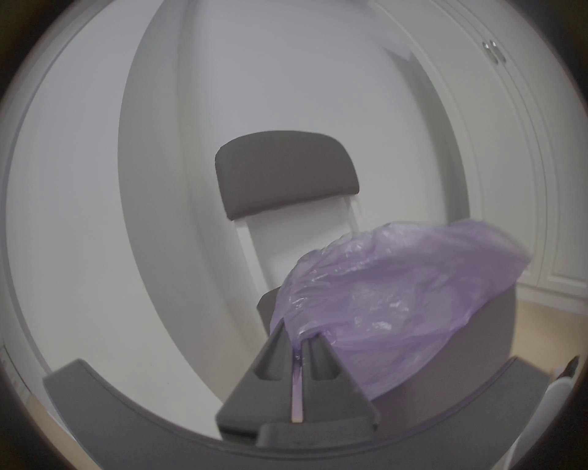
How far is point (217, 102) from me, looking through this camera (m)? Round it. Leave out the unit. -> 0.36
Guess how far point (260, 262) is from the lens. Report lengths in m. Round it. Leave out the unit. -> 0.43
Range to point (422, 137) (m)? Round it. Leave out the unit. -> 0.65
